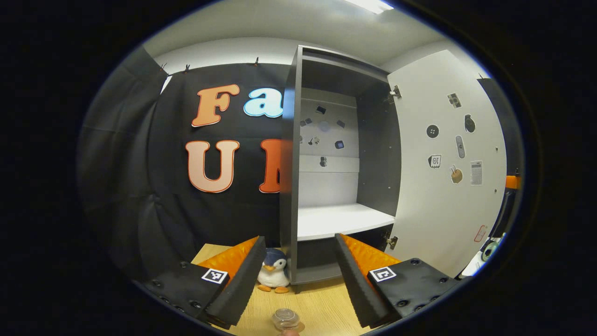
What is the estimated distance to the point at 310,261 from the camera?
1.488 feet

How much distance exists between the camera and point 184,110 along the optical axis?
65.2cm

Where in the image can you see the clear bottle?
[285,318]

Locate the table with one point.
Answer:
[322,298]

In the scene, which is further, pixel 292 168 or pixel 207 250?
pixel 207 250

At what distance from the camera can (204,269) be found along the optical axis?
65 mm

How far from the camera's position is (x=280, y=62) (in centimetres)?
78.2

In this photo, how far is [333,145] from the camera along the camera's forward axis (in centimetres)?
64.6

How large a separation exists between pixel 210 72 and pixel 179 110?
0.365 metres

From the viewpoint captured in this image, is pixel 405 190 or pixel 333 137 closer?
pixel 405 190

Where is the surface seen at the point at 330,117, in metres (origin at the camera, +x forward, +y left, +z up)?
(0.651, -0.158, 0.278)

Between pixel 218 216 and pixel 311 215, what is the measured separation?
1.734ft

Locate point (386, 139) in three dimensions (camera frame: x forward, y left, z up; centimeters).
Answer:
(48.0, -33.8, 12.8)

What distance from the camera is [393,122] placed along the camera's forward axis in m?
0.431

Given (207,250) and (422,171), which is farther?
(207,250)

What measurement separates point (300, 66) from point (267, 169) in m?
0.537

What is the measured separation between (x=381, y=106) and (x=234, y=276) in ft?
2.224

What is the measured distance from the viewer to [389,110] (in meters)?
0.439

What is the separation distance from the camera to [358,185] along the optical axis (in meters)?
0.659

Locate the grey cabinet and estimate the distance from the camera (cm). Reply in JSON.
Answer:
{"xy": [291, 163], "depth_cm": 32.6}

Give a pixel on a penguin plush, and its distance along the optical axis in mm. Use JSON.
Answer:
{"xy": [274, 275], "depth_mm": 384}
